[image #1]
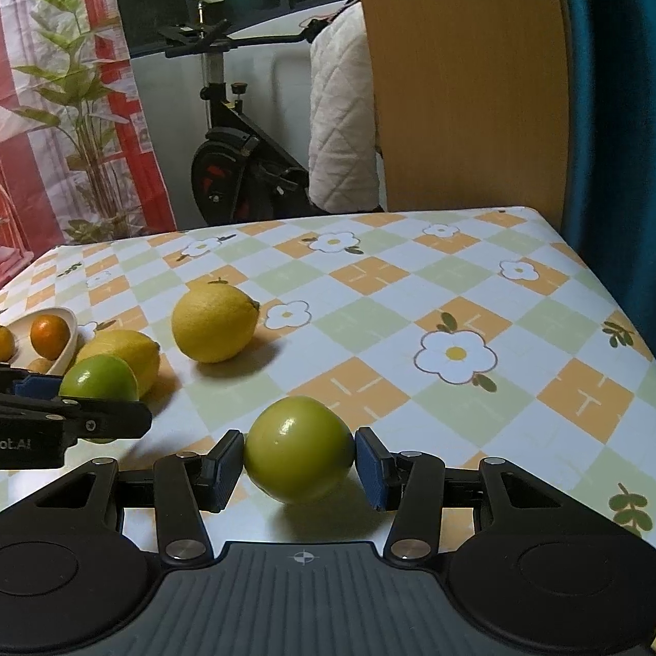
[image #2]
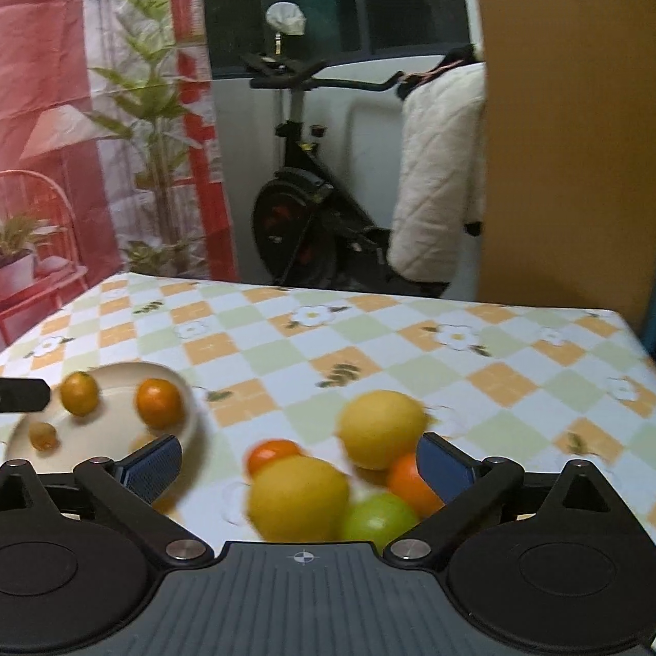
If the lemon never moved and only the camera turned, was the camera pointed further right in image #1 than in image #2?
yes
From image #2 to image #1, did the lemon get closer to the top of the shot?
yes
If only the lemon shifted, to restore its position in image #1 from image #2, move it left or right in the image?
left
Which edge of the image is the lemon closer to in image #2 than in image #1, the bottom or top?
bottom
